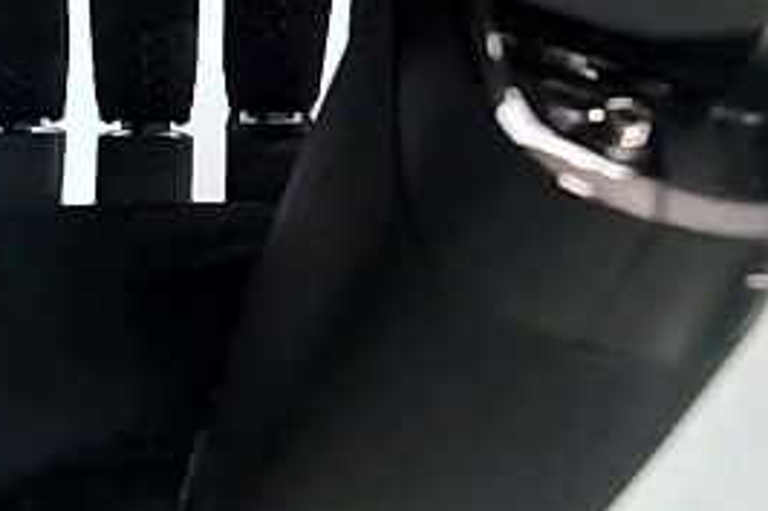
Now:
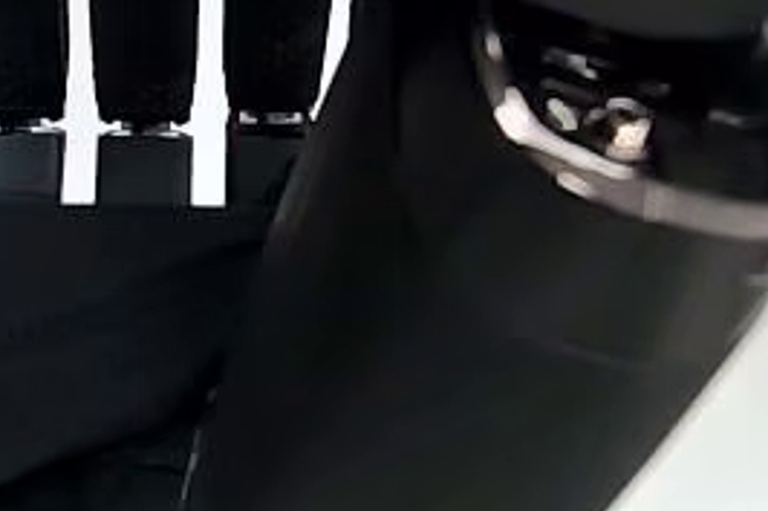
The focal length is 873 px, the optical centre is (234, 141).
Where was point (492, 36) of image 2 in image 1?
on the gripper
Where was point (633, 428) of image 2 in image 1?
on the gripper
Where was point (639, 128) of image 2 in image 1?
on the gripper
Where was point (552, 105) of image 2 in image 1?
on the gripper
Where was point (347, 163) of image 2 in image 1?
on the gripper
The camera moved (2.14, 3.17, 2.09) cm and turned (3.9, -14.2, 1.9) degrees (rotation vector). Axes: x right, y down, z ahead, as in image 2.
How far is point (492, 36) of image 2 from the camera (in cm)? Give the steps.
Same point in image 1: it moves with the camera, so can't triangulate
Estimated depth ≈ 5.9 cm
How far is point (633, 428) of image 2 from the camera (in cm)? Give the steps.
Same point in image 1: it moves with the camera, so can't triangulate
Estimated depth ≈ 6.5 cm
